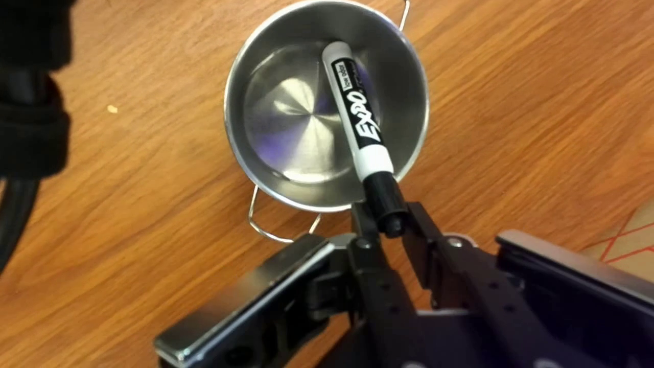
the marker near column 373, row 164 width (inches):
0.6
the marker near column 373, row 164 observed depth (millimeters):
166
